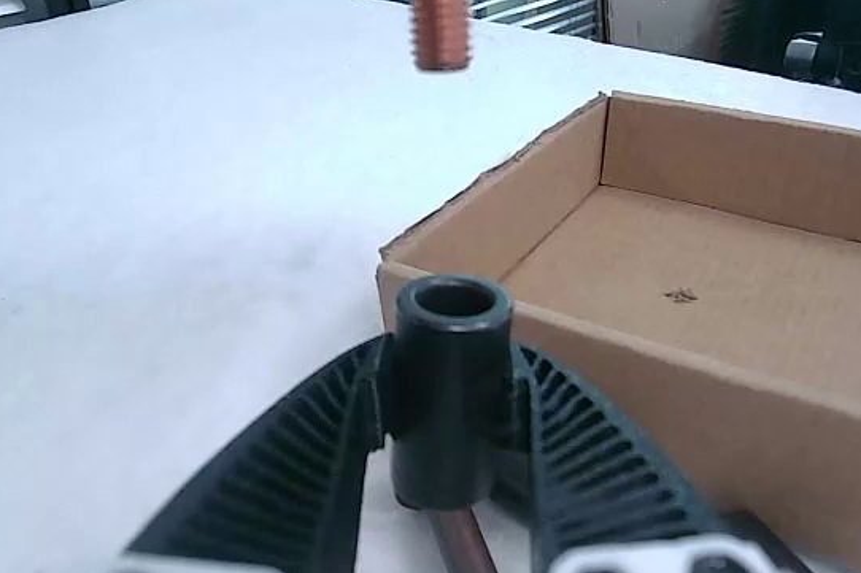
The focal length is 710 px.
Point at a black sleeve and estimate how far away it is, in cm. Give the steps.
Location: (451, 383)
Endpoints: (445, 275), (445, 510)
Apparent size = 510 − 275 = 235 px
Physical size ≈ 4.2 cm
Distance = focal length × physical size / apparent size = 710 × 4.2 / 235 = 12.7 cm
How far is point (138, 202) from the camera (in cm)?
28.8
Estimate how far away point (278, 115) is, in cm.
36.0
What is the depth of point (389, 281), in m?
0.18
